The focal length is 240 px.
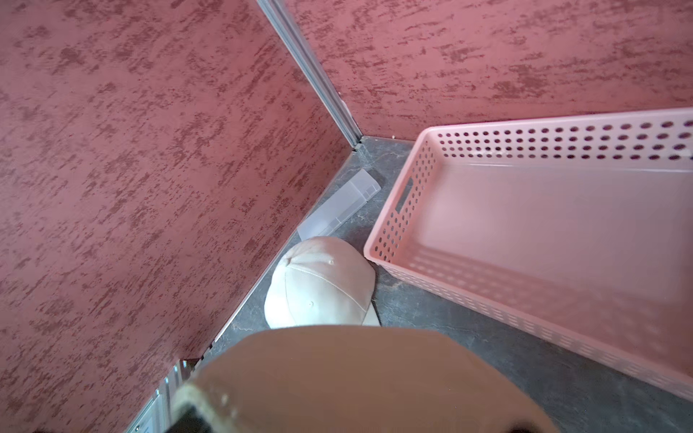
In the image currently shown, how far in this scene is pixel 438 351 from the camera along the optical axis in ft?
0.28

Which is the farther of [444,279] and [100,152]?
[100,152]

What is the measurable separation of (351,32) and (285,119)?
0.787 ft

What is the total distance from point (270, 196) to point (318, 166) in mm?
162

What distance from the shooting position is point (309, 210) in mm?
721

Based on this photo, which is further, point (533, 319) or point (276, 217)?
point (276, 217)

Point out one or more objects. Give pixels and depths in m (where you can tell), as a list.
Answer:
- pink perforated basket (525,232): 0.337 m
- clear box (338,209)

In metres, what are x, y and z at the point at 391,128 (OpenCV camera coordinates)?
(0.126, -0.198, 0.619)

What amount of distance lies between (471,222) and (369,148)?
0.34 meters

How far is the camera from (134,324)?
0.52m

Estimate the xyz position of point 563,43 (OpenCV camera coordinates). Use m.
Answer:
(0.255, -0.181, 0.279)

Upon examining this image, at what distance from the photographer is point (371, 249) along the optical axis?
36.9 cm

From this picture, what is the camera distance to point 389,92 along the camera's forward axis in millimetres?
523

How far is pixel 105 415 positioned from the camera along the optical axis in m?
0.54

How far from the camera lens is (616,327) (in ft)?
0.81

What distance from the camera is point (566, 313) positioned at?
10.72 inches

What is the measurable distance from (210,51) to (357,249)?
1.527ft

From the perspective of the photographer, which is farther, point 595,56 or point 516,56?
point 516,56
